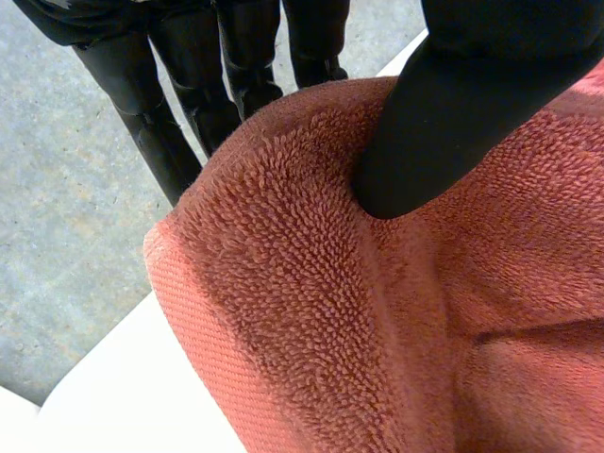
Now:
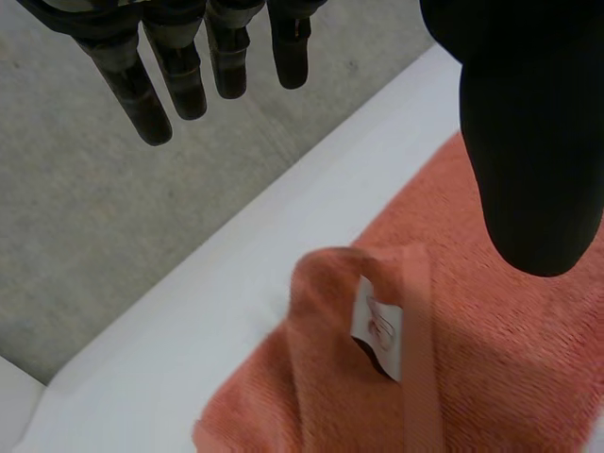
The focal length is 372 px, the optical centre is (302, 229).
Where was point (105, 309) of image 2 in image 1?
[96, 324]
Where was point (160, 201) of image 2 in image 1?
[147, 212]
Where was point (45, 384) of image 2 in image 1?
[39, 405]
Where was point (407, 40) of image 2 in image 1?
[386, 38]
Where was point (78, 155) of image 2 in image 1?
[59, 170]
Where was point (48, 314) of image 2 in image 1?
[37, 334]
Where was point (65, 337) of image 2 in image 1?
[57, 355]
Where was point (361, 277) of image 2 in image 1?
moved
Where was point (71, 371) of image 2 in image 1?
[66, 390]
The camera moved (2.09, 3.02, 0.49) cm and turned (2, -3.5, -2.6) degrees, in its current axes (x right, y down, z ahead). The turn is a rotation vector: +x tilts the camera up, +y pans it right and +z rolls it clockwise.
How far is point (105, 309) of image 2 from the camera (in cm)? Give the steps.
In image 1: (96, 324)
Lens distortion: small
Corrected for the turn = (96, 324) rotated by (-2, 3.5, 2.6) degrees = (119, 326)
Parallax in y = 326 - 309 = 17 px
Pixels from centre = 326 - 229 = 97 px
Depth = (focal length × move down - pixels from centre × move ahead) / parallax = (372 × 3.02 - 97 × 0.49) / 17 = (1123.44 - 47.53) / 17 = 1075.91 / 17 = 63.3 cm
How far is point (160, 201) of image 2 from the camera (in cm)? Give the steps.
In image 1: (147, 212)
Lens distortion: small
Corrected for the turn = (147, 212) rotated by (-2, 3.5, 2.6) degrees = (174, 219)
Parallax in y = 219 - 201 = 18 px
Pixels from centre = 219 - 229 = -10 px
Depth = (focal length × move down - pixels from centre × move ahead) / parallax = (372 × 3.02 - (-10) × 0.49) / 18 = (1123.44 - (-4.9)) / 18 = 1128.34 / 18 = 62.7 cm
